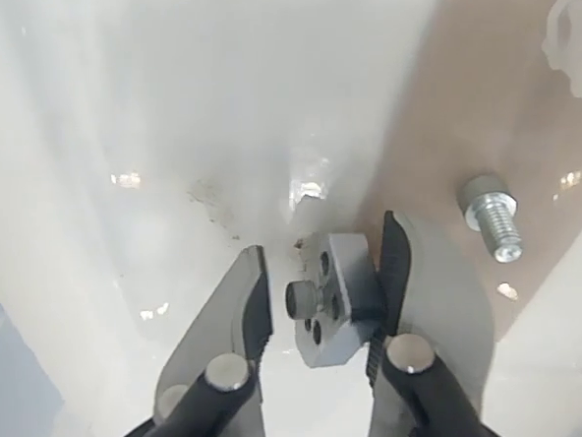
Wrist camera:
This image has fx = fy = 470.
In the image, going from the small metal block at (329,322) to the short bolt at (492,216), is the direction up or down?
up
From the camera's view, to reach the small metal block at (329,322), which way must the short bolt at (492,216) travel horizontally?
left
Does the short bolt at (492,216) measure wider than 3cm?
no
